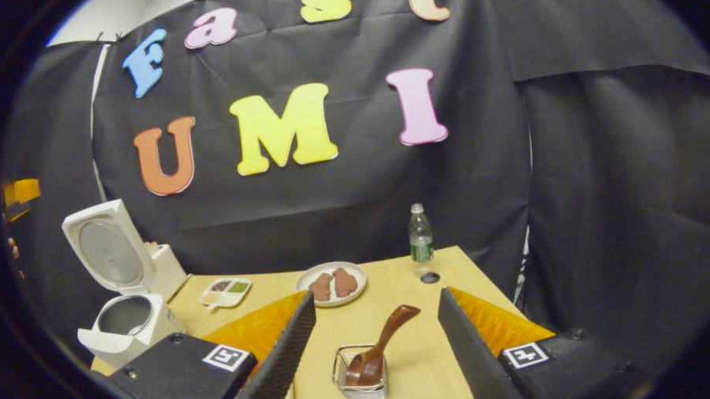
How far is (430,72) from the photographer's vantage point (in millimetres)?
786

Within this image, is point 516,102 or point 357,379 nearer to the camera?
point 357,379

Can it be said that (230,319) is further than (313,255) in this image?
No

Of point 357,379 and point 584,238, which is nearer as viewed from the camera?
point 357,379

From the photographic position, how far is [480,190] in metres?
0.88

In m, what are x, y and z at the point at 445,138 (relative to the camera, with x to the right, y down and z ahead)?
(0.325, -0.251, 0.845)

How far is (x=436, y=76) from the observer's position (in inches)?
30.98

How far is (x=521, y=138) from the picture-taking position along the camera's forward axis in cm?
80.6

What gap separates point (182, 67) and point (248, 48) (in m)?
0.30

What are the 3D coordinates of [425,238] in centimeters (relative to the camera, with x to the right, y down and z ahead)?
(18.2, 11.6, 62.7)

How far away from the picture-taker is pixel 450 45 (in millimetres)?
749

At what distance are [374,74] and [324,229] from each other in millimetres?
658

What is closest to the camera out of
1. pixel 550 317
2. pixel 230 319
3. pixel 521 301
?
pixel 230 319

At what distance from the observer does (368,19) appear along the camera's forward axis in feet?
2.47

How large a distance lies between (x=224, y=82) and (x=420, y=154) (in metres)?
0.80

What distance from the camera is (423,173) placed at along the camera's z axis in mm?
865

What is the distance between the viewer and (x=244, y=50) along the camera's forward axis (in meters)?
0.74

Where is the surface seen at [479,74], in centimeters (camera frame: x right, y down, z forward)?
(47.6, -55.9, 78.5)

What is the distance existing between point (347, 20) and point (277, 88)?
417mm

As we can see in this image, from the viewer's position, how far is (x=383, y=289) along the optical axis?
634 mm

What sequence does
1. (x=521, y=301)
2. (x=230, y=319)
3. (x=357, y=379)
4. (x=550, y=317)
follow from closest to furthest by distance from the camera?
(x=357, y=379) < (x=230, y=319) < (x=550, y=317) < (x=521, y=301)

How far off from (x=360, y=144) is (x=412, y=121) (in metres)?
0.20

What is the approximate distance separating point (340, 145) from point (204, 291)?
74.4cm
